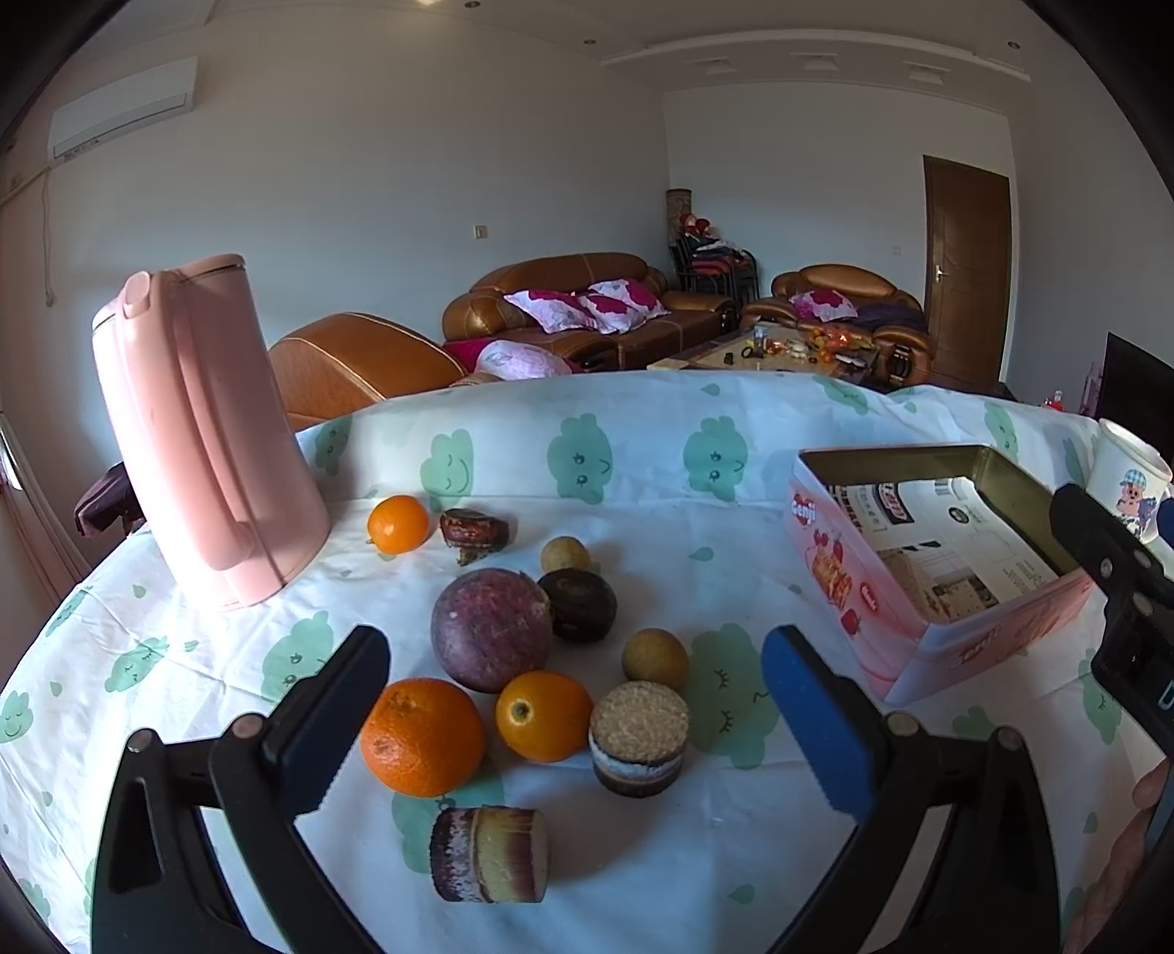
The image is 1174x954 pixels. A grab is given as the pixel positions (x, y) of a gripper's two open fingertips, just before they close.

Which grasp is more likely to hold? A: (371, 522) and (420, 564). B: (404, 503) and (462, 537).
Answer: A

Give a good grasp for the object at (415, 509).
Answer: [[340, 560], [462, 509]]

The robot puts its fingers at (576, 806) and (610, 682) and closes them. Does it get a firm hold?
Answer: Yes

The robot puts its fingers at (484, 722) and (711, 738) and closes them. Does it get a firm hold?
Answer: Yes

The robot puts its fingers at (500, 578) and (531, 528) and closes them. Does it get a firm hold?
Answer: No

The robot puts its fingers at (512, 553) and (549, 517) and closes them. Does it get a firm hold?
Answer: No

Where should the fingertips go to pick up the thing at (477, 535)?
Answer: [[475, 572], [514, 528]]

